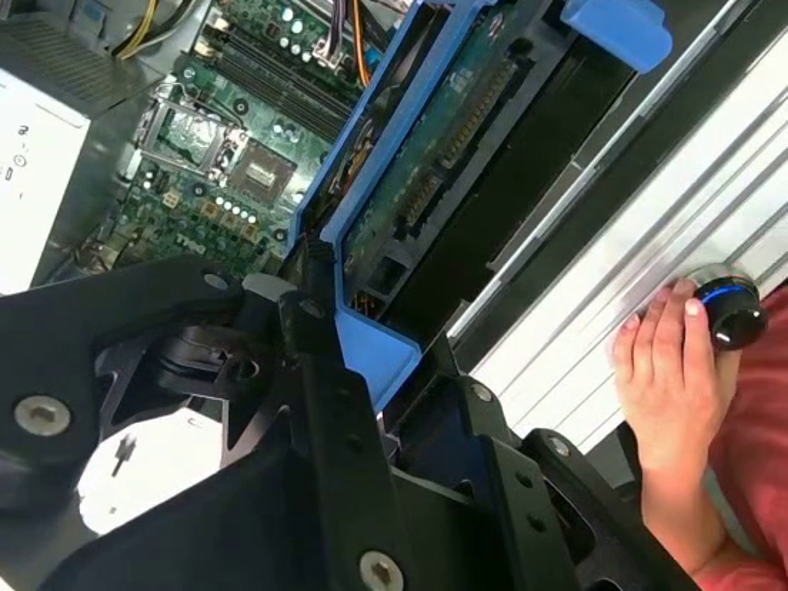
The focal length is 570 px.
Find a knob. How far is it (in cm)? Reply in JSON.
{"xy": [731, 309], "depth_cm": 47.1}
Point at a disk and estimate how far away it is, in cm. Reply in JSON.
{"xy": [447, 146], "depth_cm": 11.7}
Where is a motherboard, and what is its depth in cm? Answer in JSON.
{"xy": [247, 146], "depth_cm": 43.4}
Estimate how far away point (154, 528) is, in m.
0.064
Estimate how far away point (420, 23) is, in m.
0.175
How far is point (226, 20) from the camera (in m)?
0.388
